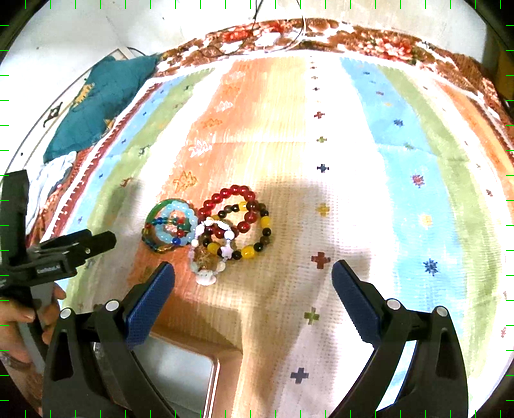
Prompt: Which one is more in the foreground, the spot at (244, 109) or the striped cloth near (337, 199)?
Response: striped cloth near (337, 199)

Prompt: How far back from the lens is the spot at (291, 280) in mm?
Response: 180

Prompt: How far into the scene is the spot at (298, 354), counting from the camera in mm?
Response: 135

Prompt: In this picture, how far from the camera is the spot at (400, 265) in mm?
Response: 159

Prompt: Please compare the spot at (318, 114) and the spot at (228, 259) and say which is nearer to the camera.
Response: spot at (228, 259)

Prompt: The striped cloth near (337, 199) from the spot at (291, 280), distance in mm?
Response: 104

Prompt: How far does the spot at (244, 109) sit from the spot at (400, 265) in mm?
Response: 353

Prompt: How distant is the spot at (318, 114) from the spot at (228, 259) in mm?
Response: 266

